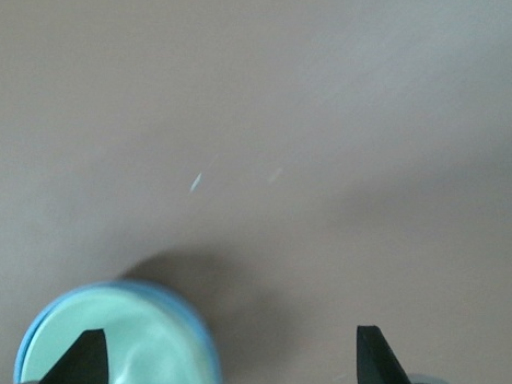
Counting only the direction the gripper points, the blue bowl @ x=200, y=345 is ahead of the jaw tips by 10.7 cm.
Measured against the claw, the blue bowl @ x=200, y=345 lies left.
